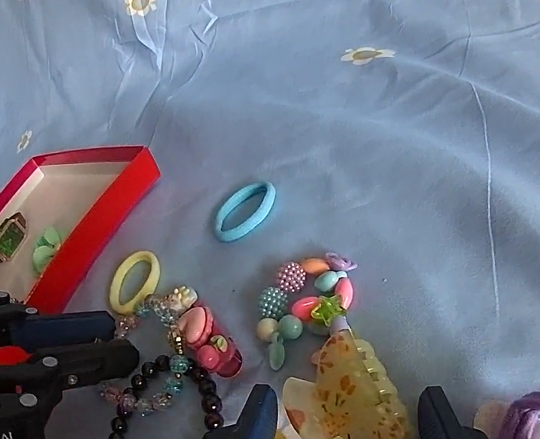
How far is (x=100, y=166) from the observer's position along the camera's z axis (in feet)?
1.049

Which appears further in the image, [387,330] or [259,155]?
[259,155]

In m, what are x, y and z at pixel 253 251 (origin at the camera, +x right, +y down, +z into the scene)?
(-0.008, 0.015, 0.190)

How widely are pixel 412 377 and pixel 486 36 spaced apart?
0.968 ft

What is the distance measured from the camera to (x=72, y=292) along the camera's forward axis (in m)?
0.227

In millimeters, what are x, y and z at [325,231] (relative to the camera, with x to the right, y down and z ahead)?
(26, 6, 179)

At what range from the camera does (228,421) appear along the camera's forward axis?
13.1 centimetres

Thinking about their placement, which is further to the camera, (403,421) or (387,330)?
(387,330)

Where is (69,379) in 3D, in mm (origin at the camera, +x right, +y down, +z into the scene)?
(-89, 62, 140)

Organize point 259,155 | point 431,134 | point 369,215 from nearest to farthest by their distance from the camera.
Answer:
point 369,215 < point 431,134 < point 259,155

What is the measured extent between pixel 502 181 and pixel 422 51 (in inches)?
7.32

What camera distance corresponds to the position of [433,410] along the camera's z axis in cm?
8.4

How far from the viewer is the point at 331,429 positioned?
0.095 metres

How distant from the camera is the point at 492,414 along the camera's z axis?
9.1 centimetres

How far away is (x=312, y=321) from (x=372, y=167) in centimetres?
9.0

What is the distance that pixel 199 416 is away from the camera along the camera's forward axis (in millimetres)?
136

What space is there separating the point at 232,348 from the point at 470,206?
4.58 inches

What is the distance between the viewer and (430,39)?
0.949 ft

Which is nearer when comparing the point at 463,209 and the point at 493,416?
the point at 493,416

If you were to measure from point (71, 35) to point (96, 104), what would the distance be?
0.148 metres

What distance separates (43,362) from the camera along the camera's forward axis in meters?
0.130

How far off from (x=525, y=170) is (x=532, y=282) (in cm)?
6.8

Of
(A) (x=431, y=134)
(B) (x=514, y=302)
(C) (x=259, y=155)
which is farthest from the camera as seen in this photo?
(C) (x=259, y=155)
